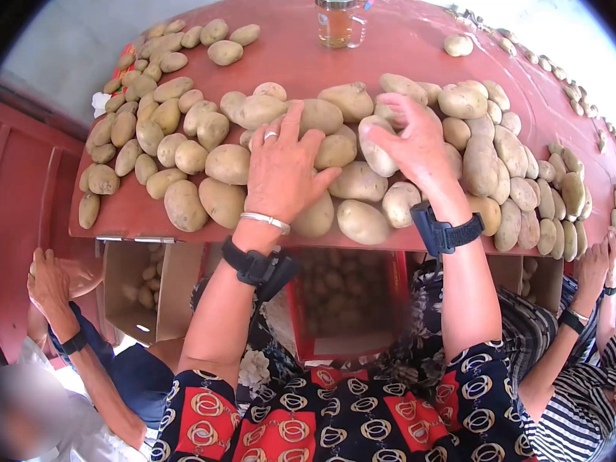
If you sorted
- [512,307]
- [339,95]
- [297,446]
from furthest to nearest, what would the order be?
[512,307], [339,95], [297,446]

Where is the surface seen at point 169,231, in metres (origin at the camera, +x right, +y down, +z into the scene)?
(-0.239, -0.003, 0.359)

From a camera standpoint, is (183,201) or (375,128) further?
(183,201)

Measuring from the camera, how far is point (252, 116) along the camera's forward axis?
0.296 metres

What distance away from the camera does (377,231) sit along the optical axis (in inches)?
11.82

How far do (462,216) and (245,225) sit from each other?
0.734 feet

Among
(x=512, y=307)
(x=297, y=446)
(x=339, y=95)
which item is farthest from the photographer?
(x=512, y=307)

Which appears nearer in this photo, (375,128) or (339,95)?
(375,128)

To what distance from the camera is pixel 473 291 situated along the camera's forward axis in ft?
0.683

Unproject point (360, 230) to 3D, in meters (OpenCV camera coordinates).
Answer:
(0.068, -0.001, 0.304)

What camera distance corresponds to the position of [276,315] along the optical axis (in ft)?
2.440

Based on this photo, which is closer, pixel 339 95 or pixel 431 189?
pixel 431 189

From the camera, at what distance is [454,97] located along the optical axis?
0.282m

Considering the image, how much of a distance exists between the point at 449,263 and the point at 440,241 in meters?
0.030

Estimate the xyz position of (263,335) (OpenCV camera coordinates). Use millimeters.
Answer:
(-70, 160, 335)

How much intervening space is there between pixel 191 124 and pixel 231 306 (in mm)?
306

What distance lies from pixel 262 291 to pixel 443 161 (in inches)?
10.10

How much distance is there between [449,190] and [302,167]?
0.152 m

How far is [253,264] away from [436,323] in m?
0.259

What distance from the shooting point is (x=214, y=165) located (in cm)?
28.6

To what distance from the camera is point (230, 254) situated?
0.244 metres

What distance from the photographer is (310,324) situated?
63.5 cm

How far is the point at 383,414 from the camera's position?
211 millimetres
